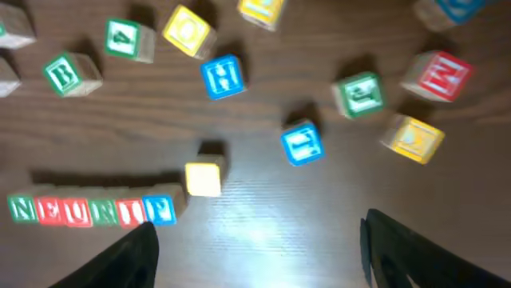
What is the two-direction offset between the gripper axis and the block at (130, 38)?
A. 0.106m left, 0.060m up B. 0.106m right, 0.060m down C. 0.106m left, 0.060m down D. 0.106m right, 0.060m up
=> A.
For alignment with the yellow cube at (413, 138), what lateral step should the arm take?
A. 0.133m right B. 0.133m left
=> A.
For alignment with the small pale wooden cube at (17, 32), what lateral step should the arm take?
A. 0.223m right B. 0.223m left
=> B.
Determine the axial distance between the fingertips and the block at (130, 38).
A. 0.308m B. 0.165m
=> B.
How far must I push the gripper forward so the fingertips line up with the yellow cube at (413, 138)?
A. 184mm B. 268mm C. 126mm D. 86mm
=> C.
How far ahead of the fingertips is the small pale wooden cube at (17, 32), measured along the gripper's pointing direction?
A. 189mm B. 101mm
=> A.
